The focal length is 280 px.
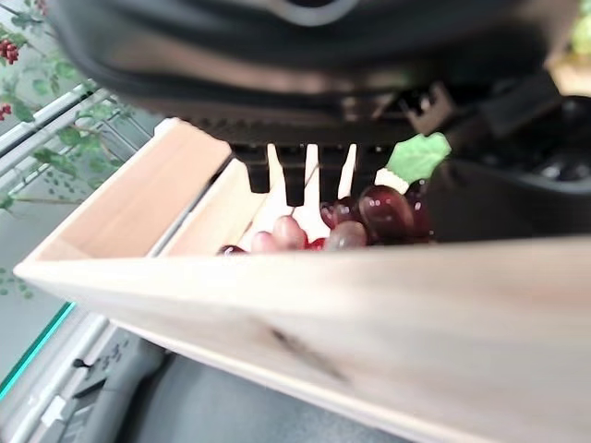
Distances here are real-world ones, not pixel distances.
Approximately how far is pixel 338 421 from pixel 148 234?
232 millimetres

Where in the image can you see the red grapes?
(383,212)

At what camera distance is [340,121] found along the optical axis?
67 millimetres

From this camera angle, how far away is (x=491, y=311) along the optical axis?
4.4 centimetres

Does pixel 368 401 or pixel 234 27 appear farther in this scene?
pixel 368 401

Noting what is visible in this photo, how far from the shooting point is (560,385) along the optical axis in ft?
0.167

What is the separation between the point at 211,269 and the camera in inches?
2.57

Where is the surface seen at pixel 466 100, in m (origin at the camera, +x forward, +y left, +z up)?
(0.055, -0.031, 0.025)

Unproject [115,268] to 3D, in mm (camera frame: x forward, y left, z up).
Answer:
(97, 67, -14)

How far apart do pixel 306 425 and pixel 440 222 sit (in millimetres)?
120

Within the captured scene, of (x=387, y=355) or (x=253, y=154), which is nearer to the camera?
(x=387, y=355)

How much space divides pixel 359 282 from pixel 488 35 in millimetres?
45

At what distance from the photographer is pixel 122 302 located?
0.360ft

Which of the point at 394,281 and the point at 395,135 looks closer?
the point at 394,281

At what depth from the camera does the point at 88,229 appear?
0.235 m

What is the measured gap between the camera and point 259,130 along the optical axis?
2.87 inches

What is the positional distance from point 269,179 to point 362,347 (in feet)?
0.261

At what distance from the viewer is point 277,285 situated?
0.198 ft
